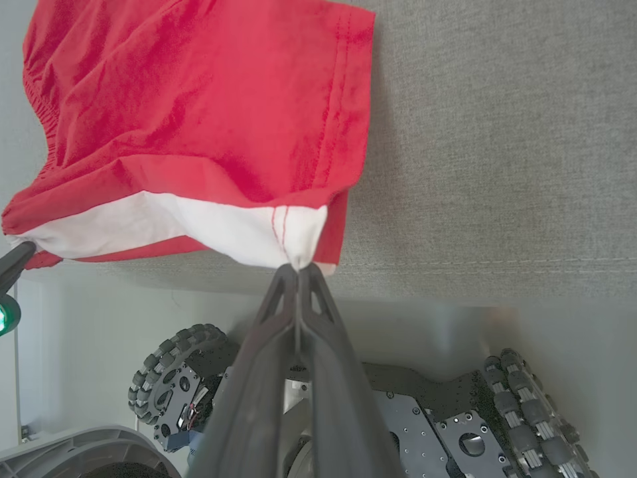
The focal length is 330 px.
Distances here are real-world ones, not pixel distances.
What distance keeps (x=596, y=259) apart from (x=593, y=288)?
0.014m

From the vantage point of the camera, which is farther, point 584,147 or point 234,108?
point 234,108

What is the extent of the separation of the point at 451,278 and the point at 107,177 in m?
0.218

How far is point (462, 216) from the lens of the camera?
0.569 feet

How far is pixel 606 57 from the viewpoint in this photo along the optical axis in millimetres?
145

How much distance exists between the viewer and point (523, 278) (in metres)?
0.161

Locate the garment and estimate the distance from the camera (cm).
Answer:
(202, 120), 21.2 cm

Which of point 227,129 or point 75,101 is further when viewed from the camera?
point 75,101

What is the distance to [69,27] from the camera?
273 mm

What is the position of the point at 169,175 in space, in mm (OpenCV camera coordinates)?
(-85, -36, 186)

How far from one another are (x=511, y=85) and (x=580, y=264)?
0.092 metres

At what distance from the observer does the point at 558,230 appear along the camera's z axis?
0.513 feet

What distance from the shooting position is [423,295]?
0.181 m

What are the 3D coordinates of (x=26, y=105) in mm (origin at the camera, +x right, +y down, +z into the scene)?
(-302, -139, 325)

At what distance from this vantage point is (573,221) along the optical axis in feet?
0.505

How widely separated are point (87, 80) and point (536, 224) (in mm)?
308

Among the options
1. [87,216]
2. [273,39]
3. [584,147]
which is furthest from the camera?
[87,216]

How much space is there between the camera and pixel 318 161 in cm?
17.0
